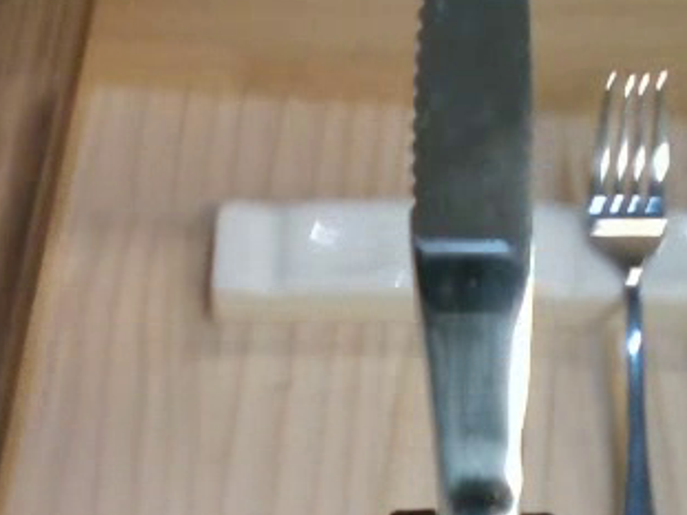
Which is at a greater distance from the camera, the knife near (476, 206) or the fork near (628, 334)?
the fork
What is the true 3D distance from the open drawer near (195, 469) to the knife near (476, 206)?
33.6 cm
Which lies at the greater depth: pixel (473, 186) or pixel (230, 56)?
pixel (230, 56)
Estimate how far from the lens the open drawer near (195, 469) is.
47.7 cm
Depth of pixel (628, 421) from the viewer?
48.3 cm
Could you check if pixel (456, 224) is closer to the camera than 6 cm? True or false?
false
